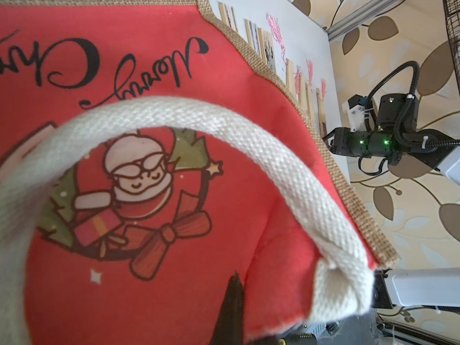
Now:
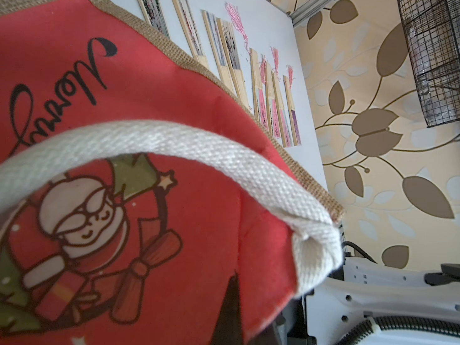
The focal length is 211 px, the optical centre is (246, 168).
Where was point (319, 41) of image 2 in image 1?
[355, 57]
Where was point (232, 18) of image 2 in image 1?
[271, 28]
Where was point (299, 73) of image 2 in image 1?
[331, 87]
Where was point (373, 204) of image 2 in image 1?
[403, 229]
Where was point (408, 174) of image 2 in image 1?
[446, 201]
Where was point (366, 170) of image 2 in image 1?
[398, 192]
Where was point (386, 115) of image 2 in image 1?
hidden
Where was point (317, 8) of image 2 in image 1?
[354, 25]
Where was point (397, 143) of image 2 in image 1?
[435, 167]
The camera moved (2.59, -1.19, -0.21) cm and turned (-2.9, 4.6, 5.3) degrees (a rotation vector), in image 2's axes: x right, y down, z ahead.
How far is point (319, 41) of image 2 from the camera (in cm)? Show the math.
Match in image 1: (355, 57)
Lens distortion: small, but non-square pixels can throw off triangulation
Depth by eye: about 77.8 cm
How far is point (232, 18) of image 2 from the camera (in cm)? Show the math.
Match in image 1: (271, 28)
Lens distortion: small, but non-square pixels can throw off triangulation
Depth by eye: about 51.9 cm
